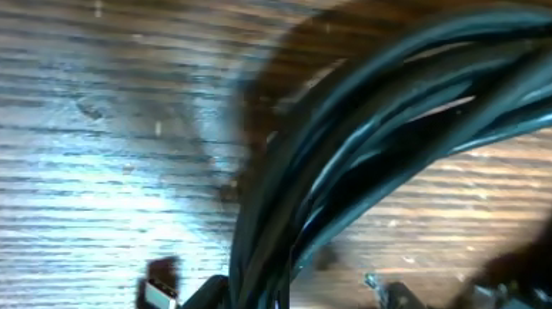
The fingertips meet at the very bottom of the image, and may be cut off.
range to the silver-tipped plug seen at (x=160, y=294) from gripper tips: 1.5 in
